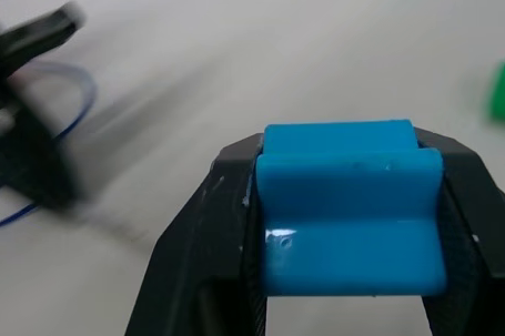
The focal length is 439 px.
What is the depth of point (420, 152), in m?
0.07
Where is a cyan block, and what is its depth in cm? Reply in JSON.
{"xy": [349, 207], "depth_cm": 7.2}
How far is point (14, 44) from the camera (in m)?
0.19
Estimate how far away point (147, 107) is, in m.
0.27
